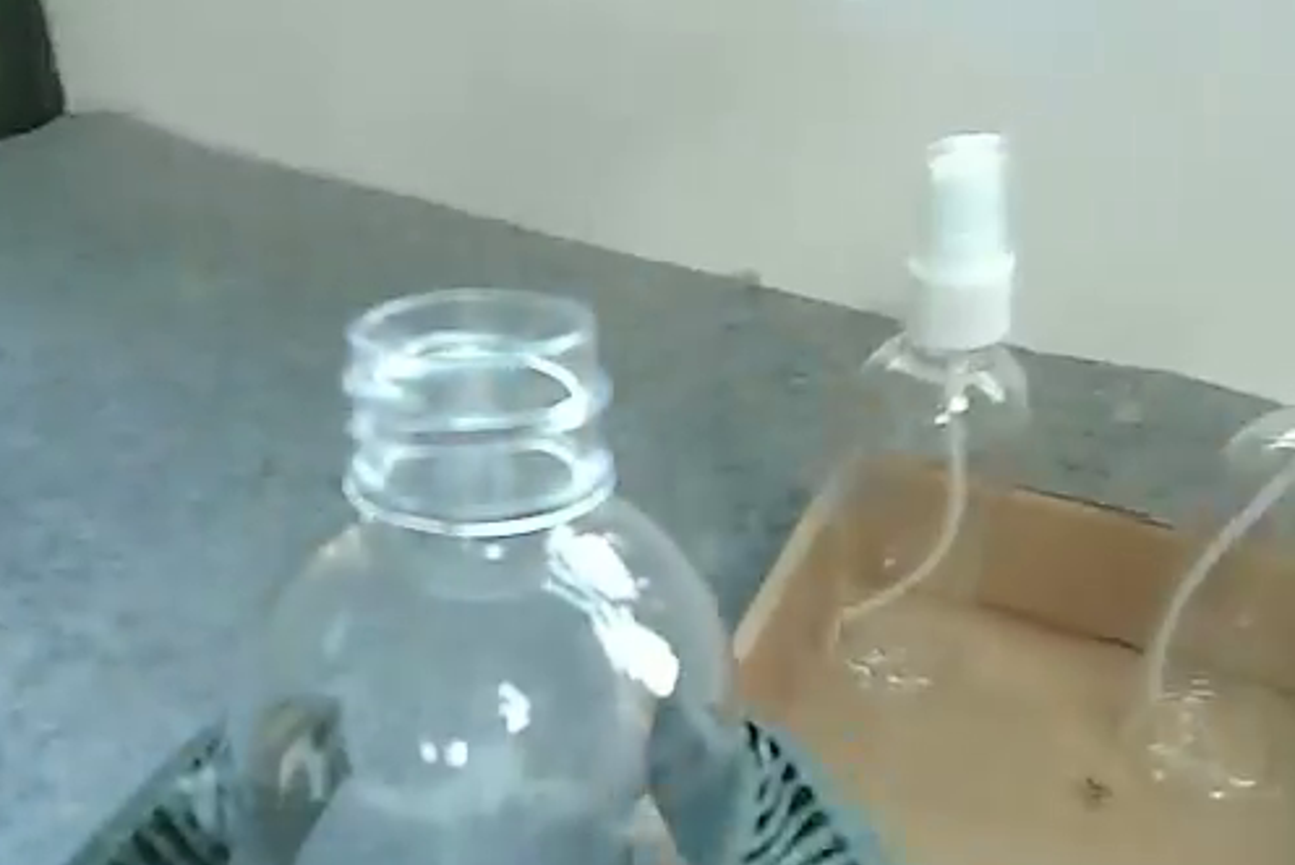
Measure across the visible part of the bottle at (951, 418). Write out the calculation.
Actual span ≈ 3.9 cm
Endpoints: (854, 387), (1018, 439)
Span in the image = √((1018 − 854)² + (439 − 387)²) = 172 px
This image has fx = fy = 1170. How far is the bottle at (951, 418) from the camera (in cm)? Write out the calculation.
Distance from the camera = focal length × actual span ÷ span in the image = 1170 × 3.9 ÷ 172 = 26.5 cm
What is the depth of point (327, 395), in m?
0.450
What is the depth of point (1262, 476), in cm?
25.1
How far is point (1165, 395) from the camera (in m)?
0.424
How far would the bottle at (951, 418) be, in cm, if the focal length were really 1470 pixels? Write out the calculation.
Distance from the camera = focal length × actual span ÷ span in the image = 1470 × 3.9 ÷ 172 = 33.3 cm
